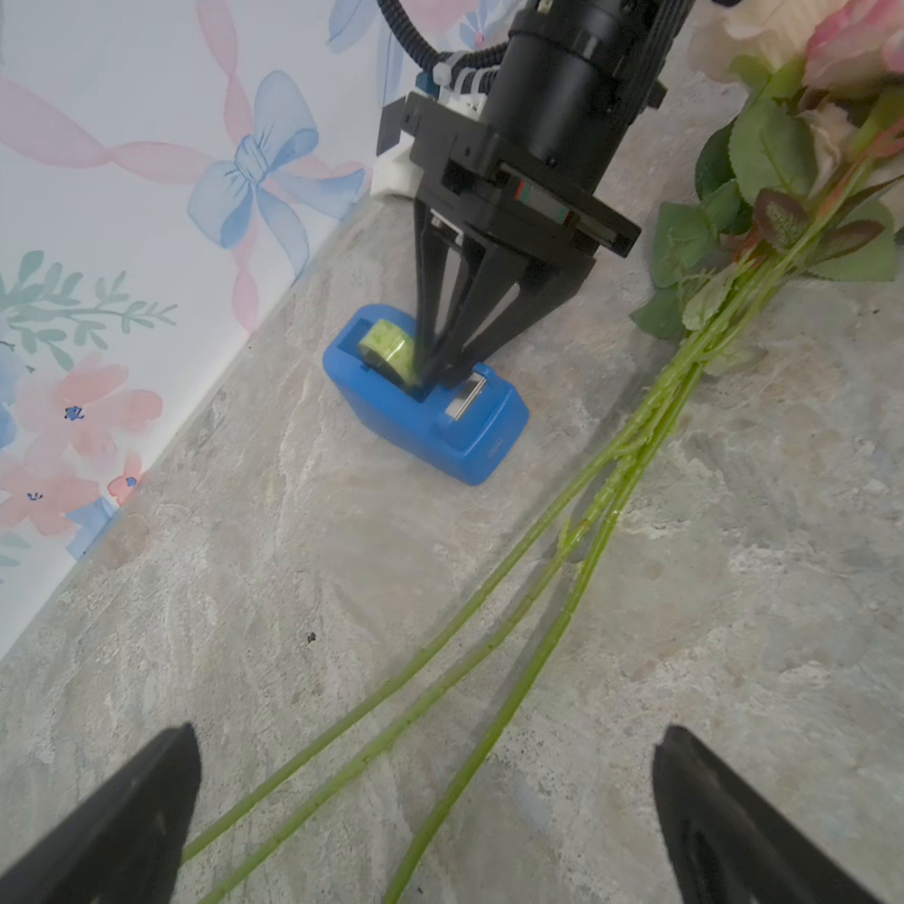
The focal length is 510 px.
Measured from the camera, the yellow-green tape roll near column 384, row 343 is twenty-seven centimetres away.
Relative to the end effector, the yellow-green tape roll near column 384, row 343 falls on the left.
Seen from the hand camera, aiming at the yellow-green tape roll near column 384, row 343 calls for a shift up.
